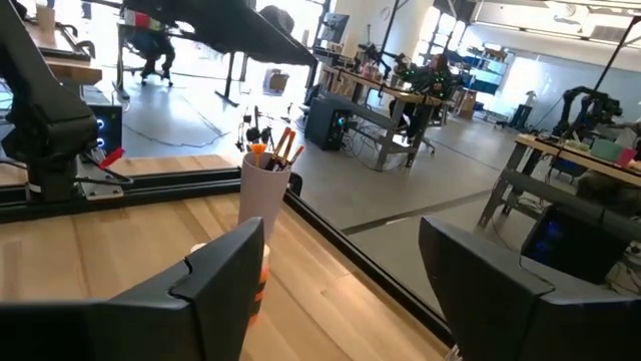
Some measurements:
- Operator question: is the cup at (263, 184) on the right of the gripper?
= no
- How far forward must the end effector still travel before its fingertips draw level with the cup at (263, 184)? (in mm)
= 351
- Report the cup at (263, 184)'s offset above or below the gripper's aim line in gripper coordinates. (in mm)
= down by 122
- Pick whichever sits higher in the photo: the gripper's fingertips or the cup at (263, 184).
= the cup at (263, 184)
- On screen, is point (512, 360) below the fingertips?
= yes
